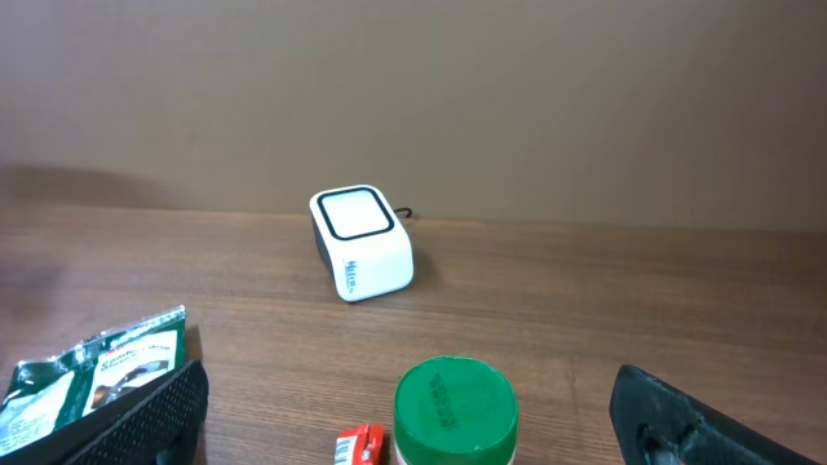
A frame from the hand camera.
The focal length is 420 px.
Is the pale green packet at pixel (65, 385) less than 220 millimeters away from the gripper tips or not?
no

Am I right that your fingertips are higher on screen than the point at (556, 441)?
yes

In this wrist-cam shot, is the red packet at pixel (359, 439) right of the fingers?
no

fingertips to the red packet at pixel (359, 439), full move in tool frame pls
left by 35 millimeters, down by 177 millimeters and forward by 129 millimeters

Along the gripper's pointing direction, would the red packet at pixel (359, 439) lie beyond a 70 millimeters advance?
yes

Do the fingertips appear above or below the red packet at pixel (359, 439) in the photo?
above

